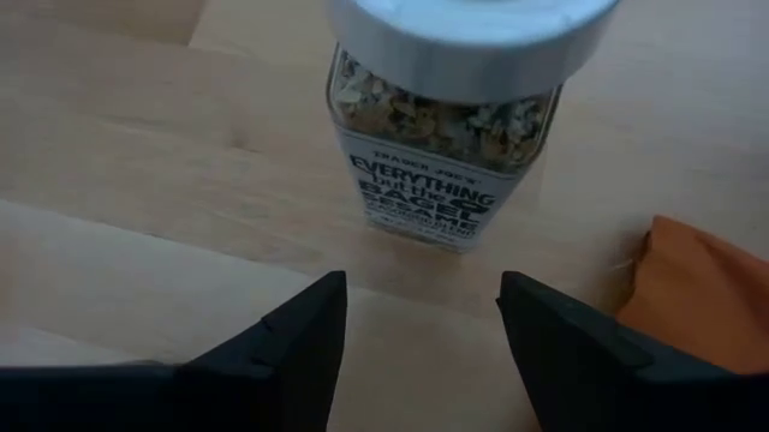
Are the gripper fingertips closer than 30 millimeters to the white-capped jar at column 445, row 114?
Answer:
no
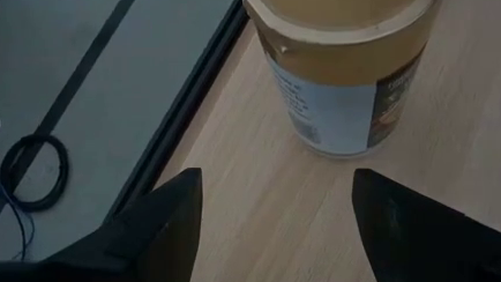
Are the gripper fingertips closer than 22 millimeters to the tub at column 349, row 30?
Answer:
no
